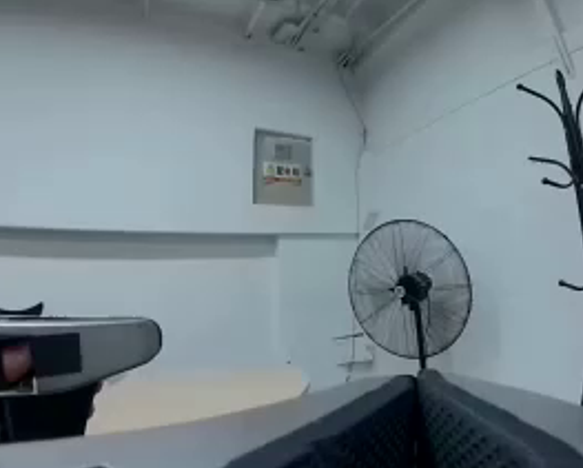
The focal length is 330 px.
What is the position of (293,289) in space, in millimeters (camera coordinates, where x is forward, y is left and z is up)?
(2601, -9, -416)

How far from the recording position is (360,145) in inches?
116.46

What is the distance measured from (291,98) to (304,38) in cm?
59.8

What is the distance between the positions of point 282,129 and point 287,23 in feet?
2.96

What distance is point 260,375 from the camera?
5.034 feet

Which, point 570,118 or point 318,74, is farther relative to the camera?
point 318,74

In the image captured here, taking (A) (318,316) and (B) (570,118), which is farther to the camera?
(A) (318,316)

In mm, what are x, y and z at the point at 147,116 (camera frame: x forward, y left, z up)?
(2322, 1021, 774)

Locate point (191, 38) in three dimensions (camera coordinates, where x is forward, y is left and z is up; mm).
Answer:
(2504, 857, 1476)

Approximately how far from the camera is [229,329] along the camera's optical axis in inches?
96.47

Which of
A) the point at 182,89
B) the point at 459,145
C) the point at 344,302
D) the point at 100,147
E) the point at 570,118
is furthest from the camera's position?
the point at 344,302

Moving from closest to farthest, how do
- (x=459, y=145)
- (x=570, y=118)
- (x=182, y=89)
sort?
(x=570, y=118), (x=459, y=145), (x=182, y=89)

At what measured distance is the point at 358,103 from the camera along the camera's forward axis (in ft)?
9.90

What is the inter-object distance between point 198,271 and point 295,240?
0.74 m

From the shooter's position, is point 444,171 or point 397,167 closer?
point 444,171

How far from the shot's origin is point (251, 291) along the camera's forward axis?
2.55m

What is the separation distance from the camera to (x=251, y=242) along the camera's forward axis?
8.568 ft

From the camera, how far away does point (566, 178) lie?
4.145 ft

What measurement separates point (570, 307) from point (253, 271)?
82.07 inches

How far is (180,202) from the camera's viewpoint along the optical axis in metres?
2.34

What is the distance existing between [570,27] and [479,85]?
2.204ft

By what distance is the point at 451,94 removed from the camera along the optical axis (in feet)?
6.54

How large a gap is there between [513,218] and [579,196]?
85.7cm
